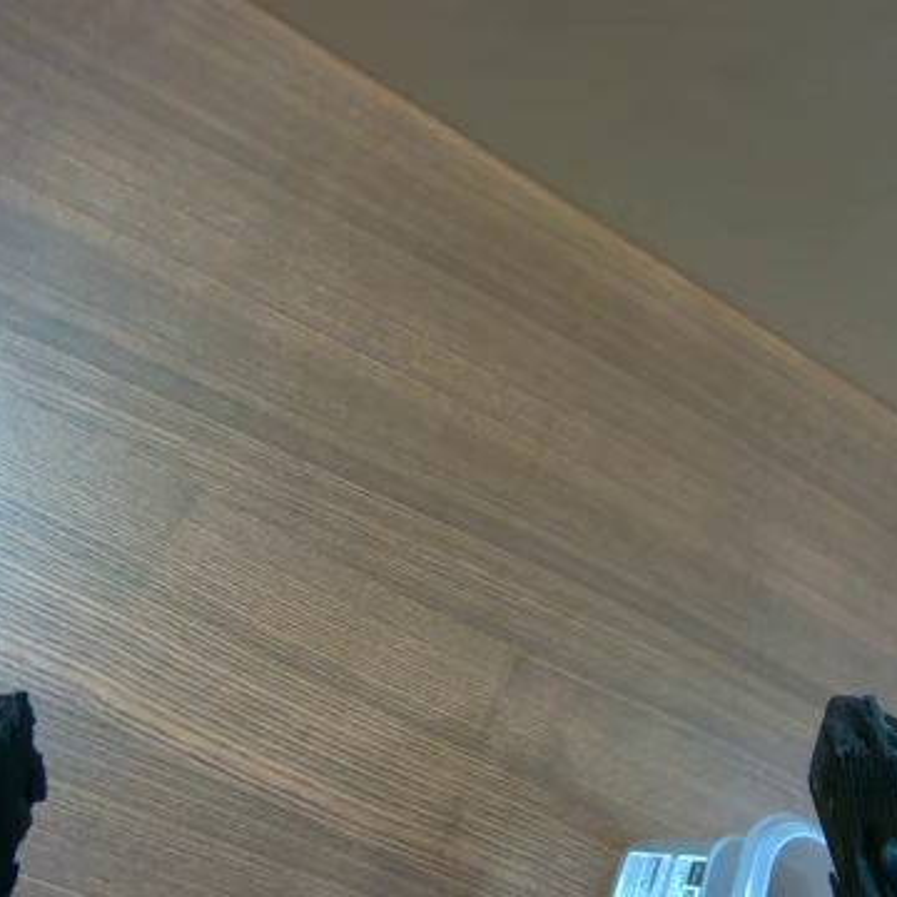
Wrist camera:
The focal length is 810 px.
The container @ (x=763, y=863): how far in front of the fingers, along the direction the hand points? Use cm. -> Roughly 11.6 cm.
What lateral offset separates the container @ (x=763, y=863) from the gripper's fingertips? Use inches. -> From here, 4.6 in right.
